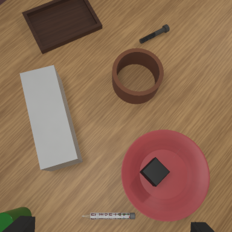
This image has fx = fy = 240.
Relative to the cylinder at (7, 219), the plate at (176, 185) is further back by 86 millimetres.
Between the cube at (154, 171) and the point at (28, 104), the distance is 229 millimetres.
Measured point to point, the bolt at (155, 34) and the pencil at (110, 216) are 353 millimetres apart.
